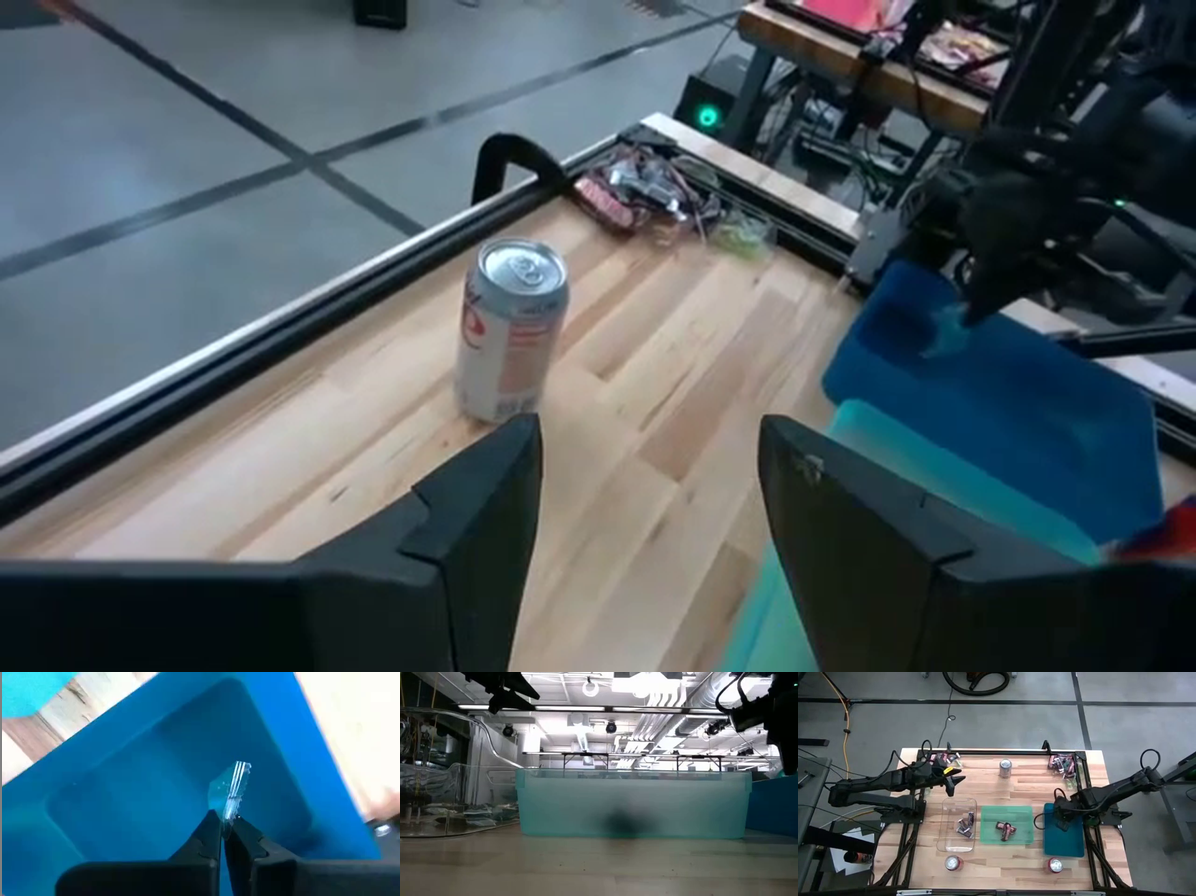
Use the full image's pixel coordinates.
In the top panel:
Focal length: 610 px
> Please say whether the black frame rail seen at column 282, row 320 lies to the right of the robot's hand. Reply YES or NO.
NO.
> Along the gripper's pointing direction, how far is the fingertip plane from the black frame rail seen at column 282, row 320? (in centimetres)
31.6 cm.
